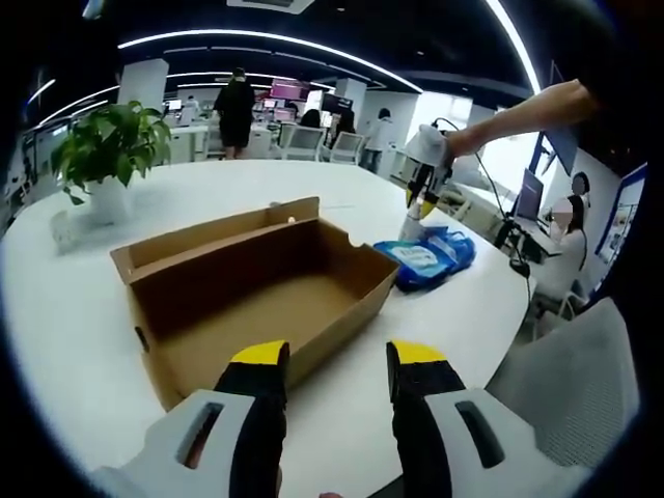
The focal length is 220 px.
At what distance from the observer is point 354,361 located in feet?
0.80

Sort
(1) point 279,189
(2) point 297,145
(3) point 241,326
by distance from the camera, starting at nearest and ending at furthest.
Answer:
(3) point 241,326
(1) point 279,189
(2) point 297,145

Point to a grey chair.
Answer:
(571,384)

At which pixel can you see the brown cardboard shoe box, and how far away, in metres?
(259, 285), 0.306 metres

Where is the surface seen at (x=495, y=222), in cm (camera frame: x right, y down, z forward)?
(197.1, -30.4, 226.9)

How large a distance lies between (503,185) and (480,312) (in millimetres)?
4743

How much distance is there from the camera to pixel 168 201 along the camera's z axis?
0.47 meters

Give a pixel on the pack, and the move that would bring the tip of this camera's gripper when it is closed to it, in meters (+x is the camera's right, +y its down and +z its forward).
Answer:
[425,256], offset (0.178, -0.029, 0.301)

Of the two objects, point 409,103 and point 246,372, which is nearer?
point 246,372

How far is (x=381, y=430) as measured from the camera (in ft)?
0.55

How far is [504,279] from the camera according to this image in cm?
49.4

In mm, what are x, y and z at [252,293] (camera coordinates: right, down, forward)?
(-127, 67, 294)

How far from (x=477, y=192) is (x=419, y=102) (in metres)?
4.26

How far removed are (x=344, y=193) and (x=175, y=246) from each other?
590mm

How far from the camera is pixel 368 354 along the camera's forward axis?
0.26m

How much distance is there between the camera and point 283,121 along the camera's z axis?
295.1 cm

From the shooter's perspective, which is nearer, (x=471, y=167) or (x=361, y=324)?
(x=361, y=324)

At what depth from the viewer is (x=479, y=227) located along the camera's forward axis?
7.887 feet

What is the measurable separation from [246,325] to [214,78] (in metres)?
7.13

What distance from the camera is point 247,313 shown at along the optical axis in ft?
0.86

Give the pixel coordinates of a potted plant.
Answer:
(109, 145)
